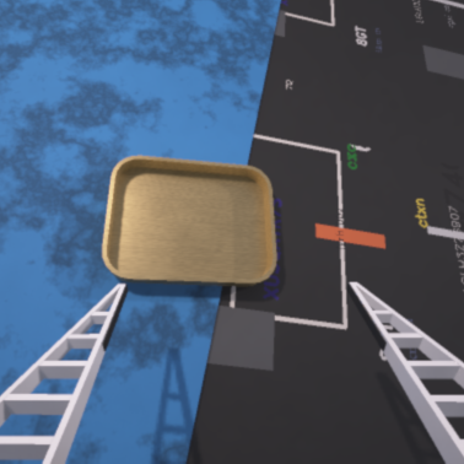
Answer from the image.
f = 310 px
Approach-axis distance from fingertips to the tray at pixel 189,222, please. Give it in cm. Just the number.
7.2
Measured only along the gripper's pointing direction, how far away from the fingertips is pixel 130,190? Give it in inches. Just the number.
3.3
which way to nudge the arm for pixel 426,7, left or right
right
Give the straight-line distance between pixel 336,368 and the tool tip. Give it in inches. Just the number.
4.3
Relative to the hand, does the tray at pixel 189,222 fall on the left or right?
left
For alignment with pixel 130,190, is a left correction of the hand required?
Yes.
